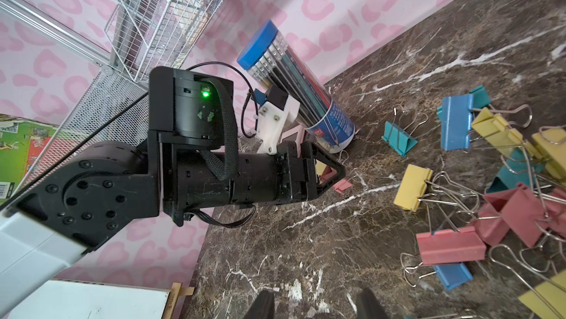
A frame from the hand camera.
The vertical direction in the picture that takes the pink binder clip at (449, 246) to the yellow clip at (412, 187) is up.
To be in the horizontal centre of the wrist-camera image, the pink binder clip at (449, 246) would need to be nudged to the left.
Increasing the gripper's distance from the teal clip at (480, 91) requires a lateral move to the left.
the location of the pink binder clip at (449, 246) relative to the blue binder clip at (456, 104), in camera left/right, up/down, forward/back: 20 mm left, 126 mm down and 21 mm back
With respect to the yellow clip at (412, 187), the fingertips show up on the left side of the frame.
